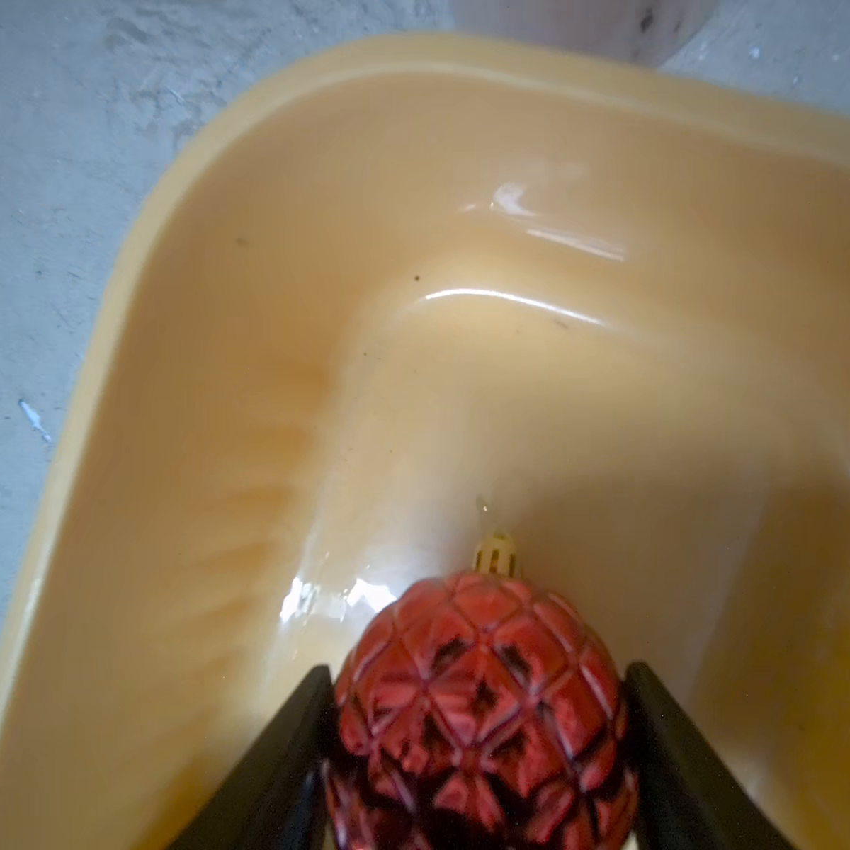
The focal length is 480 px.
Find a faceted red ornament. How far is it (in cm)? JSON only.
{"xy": [483, 712], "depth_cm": 6.8}
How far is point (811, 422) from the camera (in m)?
0.112
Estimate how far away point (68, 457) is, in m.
0.078
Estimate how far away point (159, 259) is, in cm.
7.7
